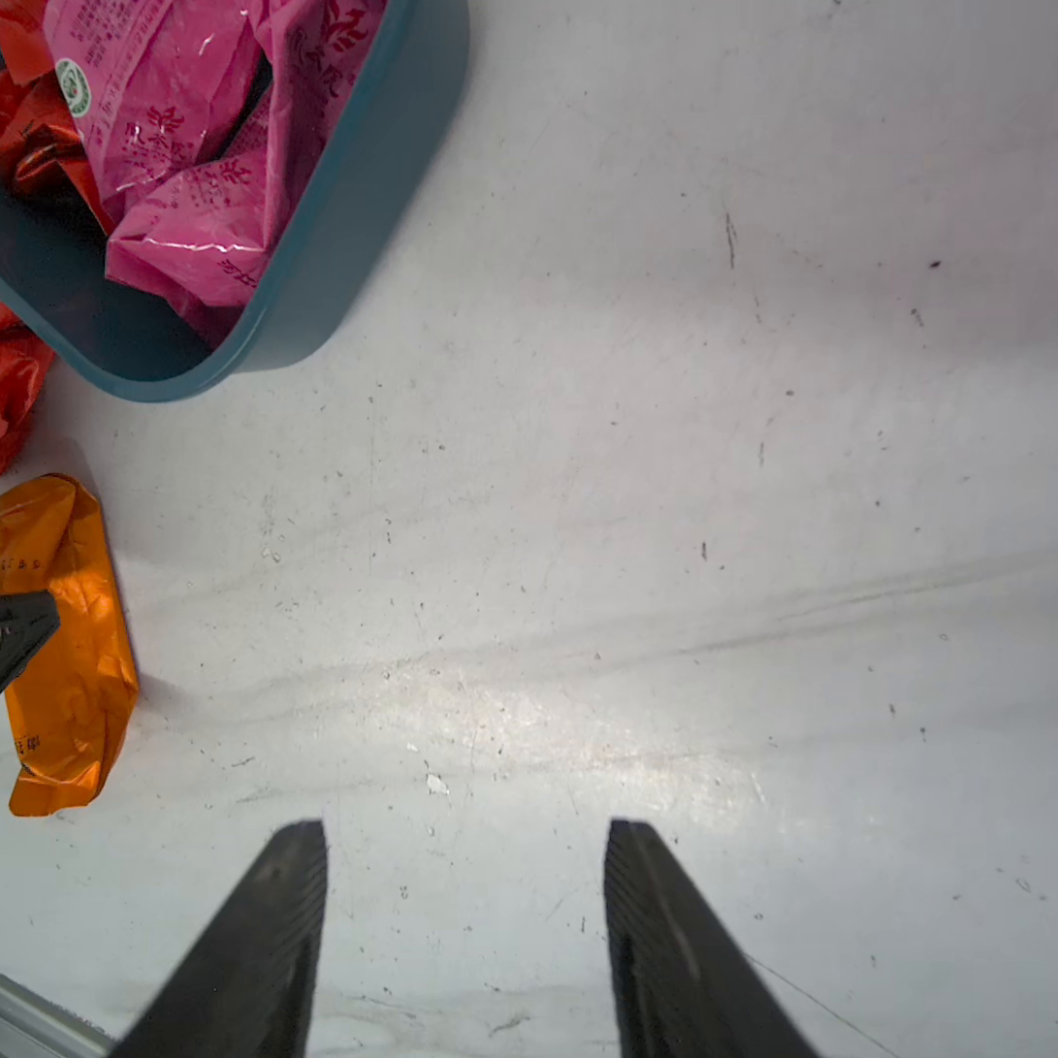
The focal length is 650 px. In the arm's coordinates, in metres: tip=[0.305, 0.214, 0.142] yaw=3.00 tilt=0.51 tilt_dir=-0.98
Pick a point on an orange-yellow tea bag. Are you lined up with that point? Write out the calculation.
Orange-yellow tea bag: pixel (73, 695)
Going straight down, the gripper lands at: (610, 620)
Error right in the image ~ -0.220 m
Error up in the image ~ -0.050 m
Image right, in the arm's axes = (cos(yaw), sin(yaw)) = (cos(3.00), sin(3.00)) = (-0.990, 0.141)
Image up, in the arm's axes = (-sin(yaw), cos(yaw)) = (-0.141, -0.990)
Move = error right * image right + error up * image up = -0.220 * (-0.990, 0.141) + (-0.050) * (-0.141, -0.990) = (0.225, 0.018) m
Target = tip + move = (0.305, 0.214) + (0.225, 0.018) = (0.530, 0.232) m
Length of the move = sqrt(0.225**2 + 0.018**2) = 0.226 m
Lined up (within 0.02 m)? 0.226 >= 0.02, so no
